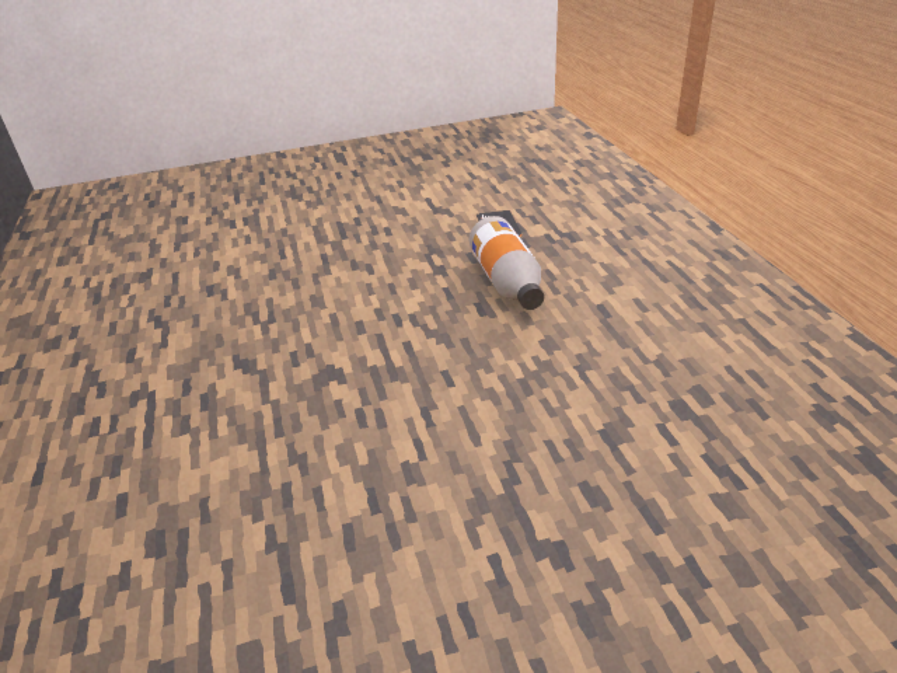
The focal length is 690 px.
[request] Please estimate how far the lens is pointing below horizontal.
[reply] 37 deg
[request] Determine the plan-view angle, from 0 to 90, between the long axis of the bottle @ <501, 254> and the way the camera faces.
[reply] 13 deg
